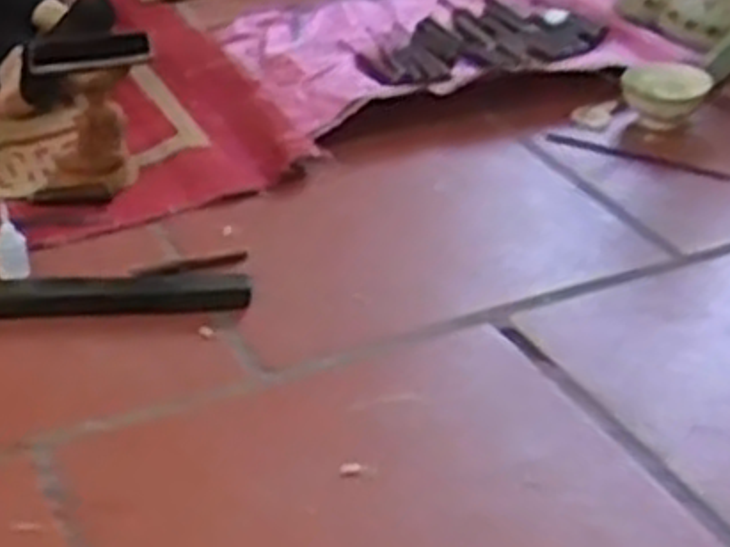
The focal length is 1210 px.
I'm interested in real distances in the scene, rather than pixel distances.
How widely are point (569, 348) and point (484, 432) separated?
0.149m

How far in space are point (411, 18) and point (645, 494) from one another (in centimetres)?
88.7

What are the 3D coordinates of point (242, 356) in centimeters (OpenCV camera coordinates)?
(-12.7, 8.6, 125.6)

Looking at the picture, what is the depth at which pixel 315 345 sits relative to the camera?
4.231 feet

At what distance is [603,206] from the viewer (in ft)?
4.942

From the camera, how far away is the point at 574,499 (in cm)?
112.3

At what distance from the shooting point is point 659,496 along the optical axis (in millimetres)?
1126

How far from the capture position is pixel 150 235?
1.358 m

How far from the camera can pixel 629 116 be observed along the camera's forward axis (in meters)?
1.644

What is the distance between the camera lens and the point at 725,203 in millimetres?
1564

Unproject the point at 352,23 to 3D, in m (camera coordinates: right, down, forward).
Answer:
(-0.023, -0.352, 1.768)

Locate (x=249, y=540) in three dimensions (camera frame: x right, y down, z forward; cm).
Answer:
(-9.9, 23.1, 103.3)

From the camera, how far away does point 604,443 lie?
3.849 ft

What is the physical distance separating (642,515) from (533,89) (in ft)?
2.458

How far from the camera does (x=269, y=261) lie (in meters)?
1.334

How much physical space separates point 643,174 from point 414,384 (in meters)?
0.533

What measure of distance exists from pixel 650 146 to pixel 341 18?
0.458 m

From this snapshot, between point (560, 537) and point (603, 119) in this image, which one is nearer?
point (560, 537)

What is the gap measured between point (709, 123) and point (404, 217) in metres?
0.498
